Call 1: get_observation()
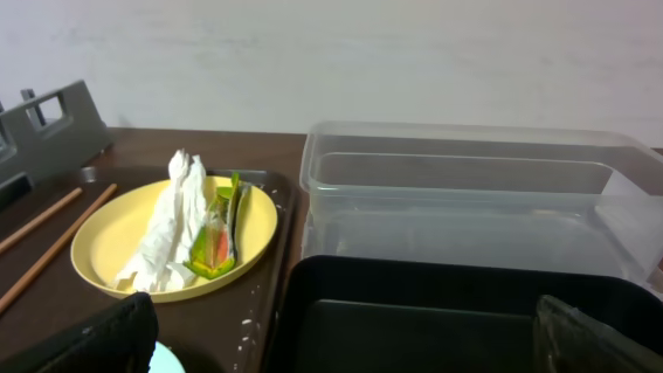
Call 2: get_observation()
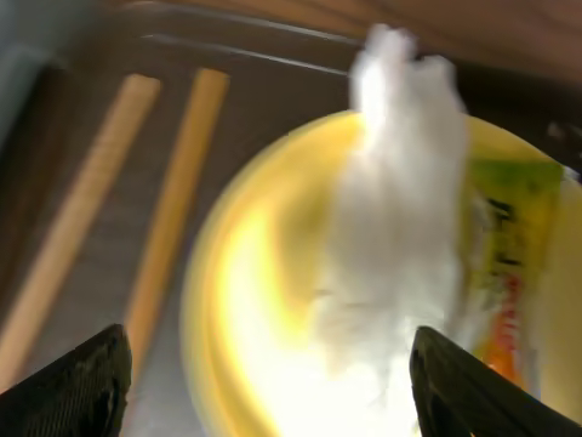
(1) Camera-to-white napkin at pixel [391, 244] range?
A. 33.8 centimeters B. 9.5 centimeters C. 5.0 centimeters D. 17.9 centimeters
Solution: D
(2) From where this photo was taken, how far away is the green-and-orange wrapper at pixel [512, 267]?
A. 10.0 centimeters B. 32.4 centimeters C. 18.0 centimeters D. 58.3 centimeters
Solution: C
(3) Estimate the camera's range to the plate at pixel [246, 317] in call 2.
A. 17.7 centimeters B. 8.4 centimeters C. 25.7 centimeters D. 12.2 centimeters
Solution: A
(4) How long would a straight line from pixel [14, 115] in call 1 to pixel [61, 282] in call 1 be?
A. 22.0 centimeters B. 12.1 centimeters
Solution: A
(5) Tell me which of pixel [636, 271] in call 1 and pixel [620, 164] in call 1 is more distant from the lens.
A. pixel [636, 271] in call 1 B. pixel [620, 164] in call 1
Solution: B
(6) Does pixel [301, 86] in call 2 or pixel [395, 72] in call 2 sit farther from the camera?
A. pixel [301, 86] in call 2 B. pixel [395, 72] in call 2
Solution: A
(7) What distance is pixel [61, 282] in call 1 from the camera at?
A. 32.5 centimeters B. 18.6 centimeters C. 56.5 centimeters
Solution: A
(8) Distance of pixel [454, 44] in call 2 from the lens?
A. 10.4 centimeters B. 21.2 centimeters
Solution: B
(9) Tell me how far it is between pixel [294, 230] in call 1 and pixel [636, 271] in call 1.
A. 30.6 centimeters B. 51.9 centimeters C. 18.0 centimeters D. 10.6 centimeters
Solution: A
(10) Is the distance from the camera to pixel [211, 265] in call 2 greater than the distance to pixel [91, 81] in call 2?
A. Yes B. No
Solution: B
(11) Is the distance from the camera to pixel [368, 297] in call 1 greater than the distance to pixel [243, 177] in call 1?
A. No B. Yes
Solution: A
